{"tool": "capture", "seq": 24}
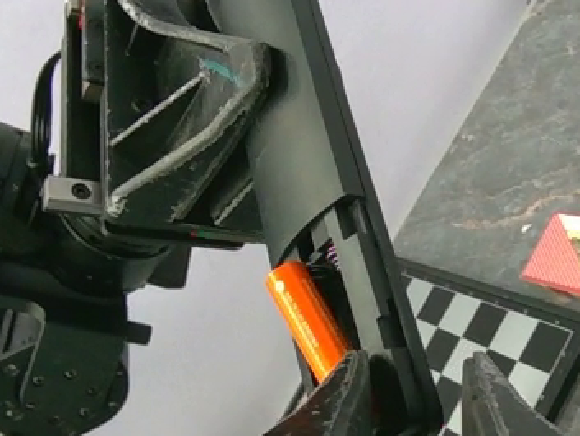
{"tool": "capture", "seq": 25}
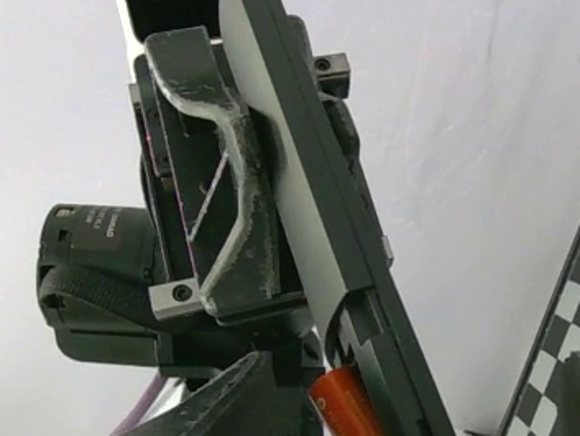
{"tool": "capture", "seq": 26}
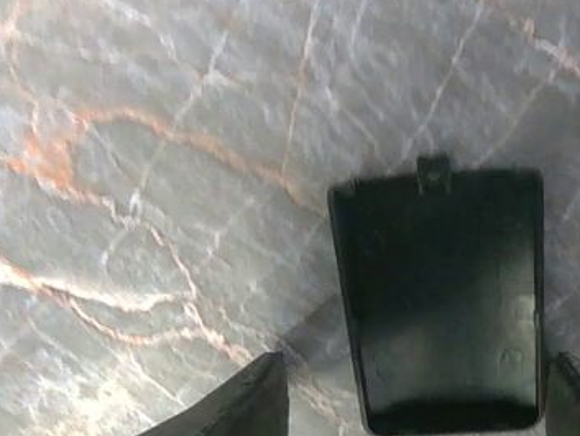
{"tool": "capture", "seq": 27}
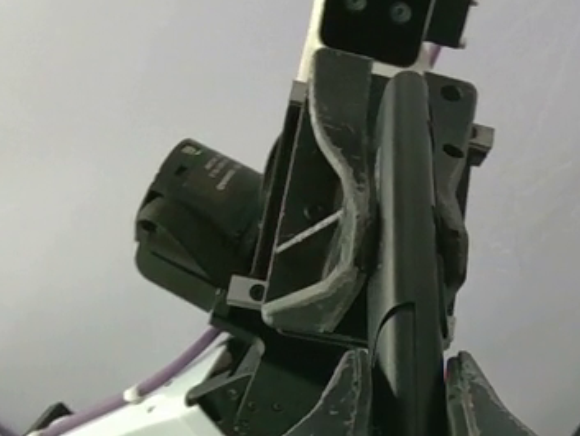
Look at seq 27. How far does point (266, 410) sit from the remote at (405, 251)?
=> Approx. 22.3 cm.
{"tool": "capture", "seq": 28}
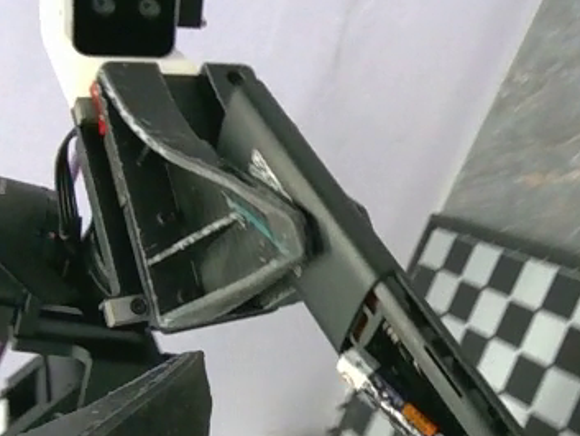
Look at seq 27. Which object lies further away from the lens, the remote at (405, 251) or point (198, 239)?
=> Point (198, 239).
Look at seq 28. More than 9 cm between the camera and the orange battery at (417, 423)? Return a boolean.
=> True
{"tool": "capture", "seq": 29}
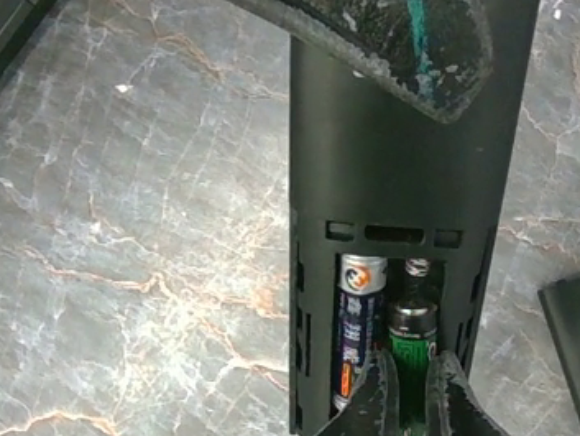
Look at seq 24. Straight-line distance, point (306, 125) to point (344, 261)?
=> Approx. 3.8 cm.
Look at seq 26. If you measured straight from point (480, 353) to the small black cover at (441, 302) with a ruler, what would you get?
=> Approx. 1.4 cm.
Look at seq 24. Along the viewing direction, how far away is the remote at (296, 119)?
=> Approx. 18.2 cm.
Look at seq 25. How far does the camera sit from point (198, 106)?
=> Approx. 19.8 cm.
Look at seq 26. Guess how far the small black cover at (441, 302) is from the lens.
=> Approx. 13.7 cm.
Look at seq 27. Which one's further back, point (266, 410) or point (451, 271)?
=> Point (266, 410).
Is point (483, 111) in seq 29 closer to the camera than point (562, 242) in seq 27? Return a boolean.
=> True
